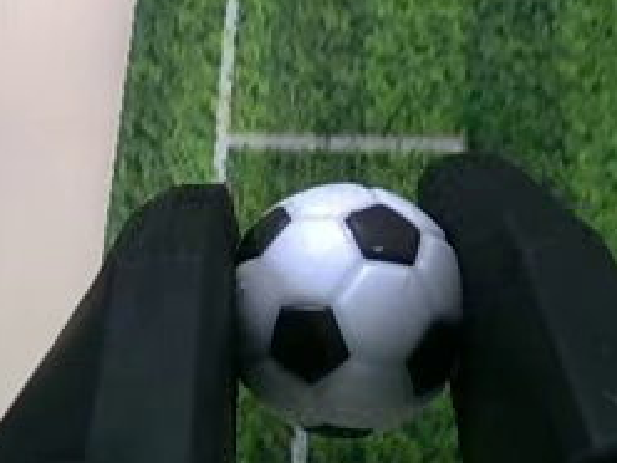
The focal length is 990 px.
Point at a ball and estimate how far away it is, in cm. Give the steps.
Pixel: (347, 302)
Edges: (349, 182), (349, 434)
Span in pixels = 434 - 182 = 252 px
Real span ≈ 2.2 cm
Depth = focal length × real span / span in pixels = 990 × 2.2 / 252 = 8.6 cm
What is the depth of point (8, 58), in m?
0.139
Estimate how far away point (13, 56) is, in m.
0.139
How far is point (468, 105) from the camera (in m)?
0.130
